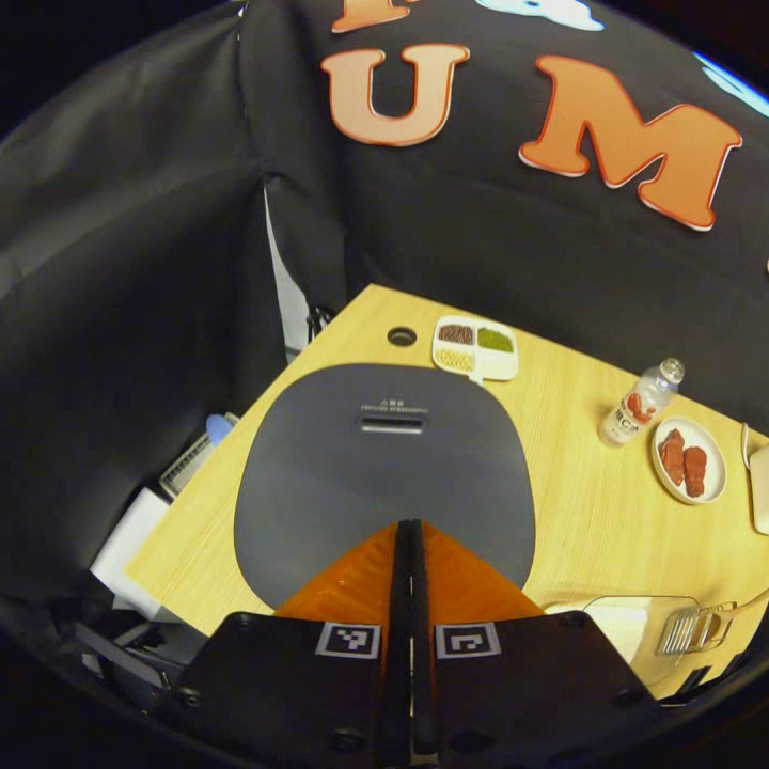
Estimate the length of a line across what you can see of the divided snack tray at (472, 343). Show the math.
True size ≈ 16.8 cm
Edges: (433, 341), (517, 358)
Size in the image = √((517 − 433)² + (358 − 341)²) = 86 px
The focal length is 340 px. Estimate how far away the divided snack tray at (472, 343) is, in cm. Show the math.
Depth = focal length × true size ÷ size in the image = 340 × 16.8 ÷ 86 = 66.4 cm
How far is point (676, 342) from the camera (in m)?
0.548
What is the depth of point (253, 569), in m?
0.160
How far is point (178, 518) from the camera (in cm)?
36.7
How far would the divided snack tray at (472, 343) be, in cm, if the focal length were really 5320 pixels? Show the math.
Depth = focal length × true size ÷ size in the image = 5320 × 16.8 ÷ 86 = 1039.3 cm
